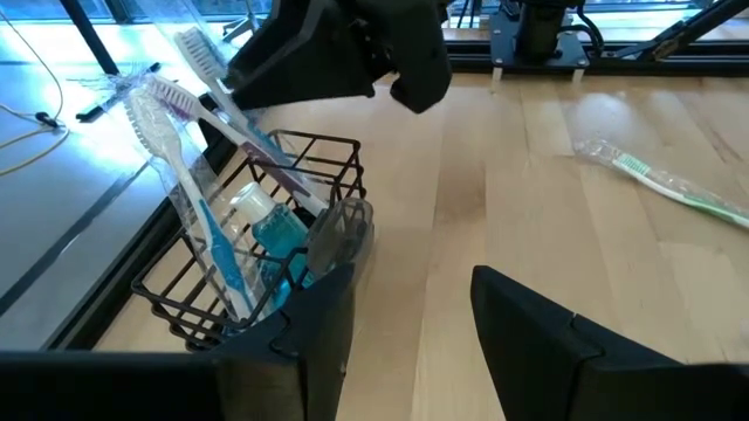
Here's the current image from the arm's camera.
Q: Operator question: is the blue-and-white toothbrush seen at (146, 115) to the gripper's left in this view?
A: Yes.
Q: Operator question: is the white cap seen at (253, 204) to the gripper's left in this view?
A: Yes.
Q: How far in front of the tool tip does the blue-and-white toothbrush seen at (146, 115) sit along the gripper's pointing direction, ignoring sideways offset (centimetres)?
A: The fingertips would draw even with the blue-and-white toothbrush seen at (146, 115) after a forward move of 6.8 centimetres.
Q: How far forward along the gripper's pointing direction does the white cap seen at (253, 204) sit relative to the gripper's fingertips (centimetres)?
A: The forward offset of the white cap seen at (253, 204) from the gripper's fingertips along the gripper's axis is 12.4 centimetres.
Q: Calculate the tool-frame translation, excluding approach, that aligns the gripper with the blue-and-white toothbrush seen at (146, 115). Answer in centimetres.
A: To line the gripper up with the blue-and-white toothbrush seen at (146, 115) in its own frame, it should move 10.9 centimetres to the left and 4.0 centimetres up.
